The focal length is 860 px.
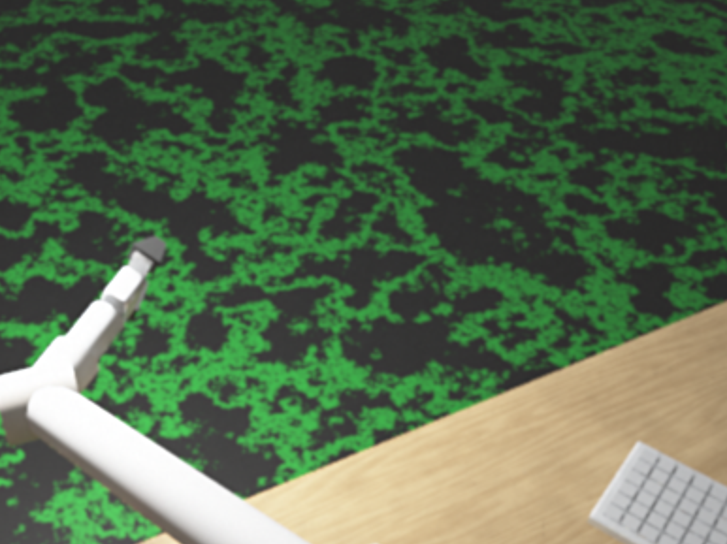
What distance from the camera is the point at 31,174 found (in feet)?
7.830

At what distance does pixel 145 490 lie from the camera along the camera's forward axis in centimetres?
69.0

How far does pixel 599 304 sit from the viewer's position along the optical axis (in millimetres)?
2163

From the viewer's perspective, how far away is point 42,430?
800 millimetres

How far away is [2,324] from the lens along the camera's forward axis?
1928mm

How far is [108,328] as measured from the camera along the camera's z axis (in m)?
0.917

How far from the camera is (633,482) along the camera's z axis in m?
0.975

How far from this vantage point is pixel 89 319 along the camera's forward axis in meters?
0.913
